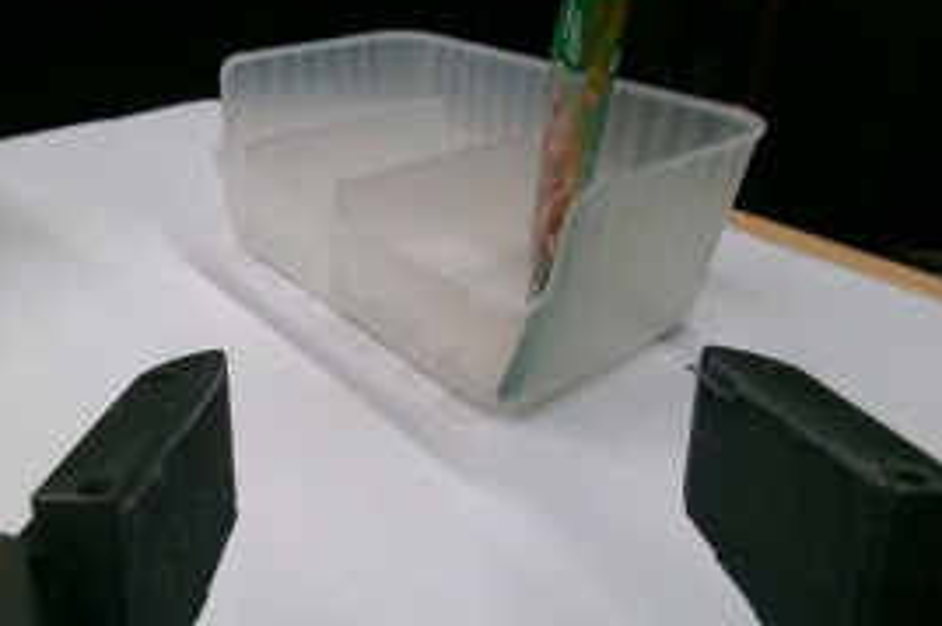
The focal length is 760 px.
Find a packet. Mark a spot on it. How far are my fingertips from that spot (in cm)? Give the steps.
Where the fingertips would meet: pixel (458, 390), depth ~ 11.2 cm
Packet: pixel (576, 120), depth ~ 24.3 cm
Forward = object depth - fingertip depth = 24.3 - 11.2 = 13.1 cm
Right of the fingertips ~ 4.8 cm
Down from the fingertips ~ -7.8 cm
Straight-line distance = sqrt(forward**2 + right**2 + down**2) = sqrt(13.1**2 + 4.8**2 + (-7.8)**2) = 16.0 cm
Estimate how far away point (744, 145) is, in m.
0.275
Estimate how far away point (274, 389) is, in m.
0.303
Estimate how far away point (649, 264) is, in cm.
28.0
